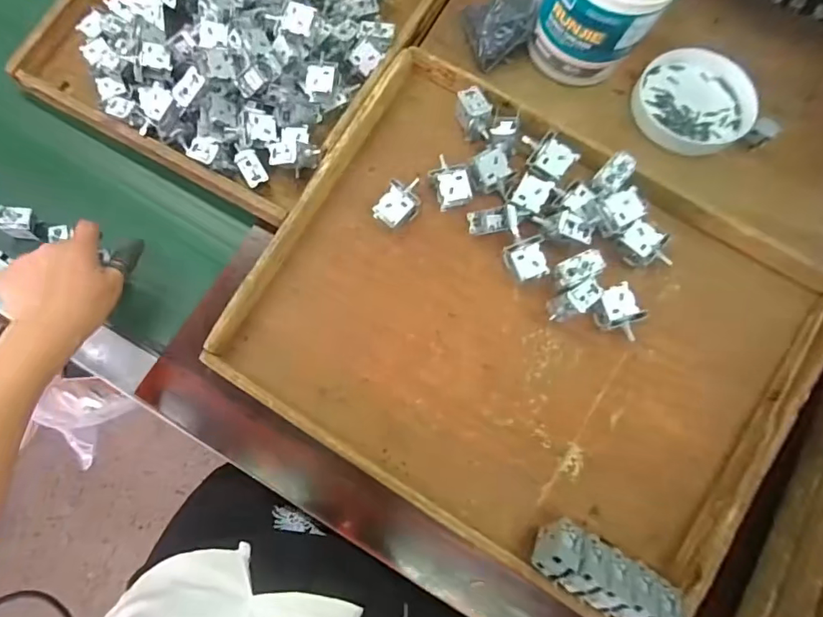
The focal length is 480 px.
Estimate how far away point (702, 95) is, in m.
0.543
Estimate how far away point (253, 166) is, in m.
0.527
